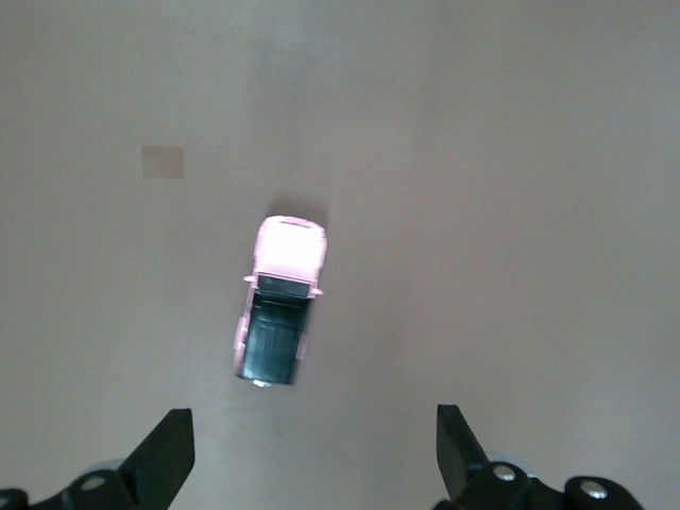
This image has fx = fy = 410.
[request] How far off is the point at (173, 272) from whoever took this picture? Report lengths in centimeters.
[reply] I'd estimate 32.5 centimeters.
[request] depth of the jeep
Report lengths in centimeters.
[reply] It's 30.2 centimeters away.
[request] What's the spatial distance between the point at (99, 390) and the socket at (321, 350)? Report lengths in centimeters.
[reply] This photo doesn't show any socket.
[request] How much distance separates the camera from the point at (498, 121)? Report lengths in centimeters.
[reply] It's about 33.5 centimeters away.
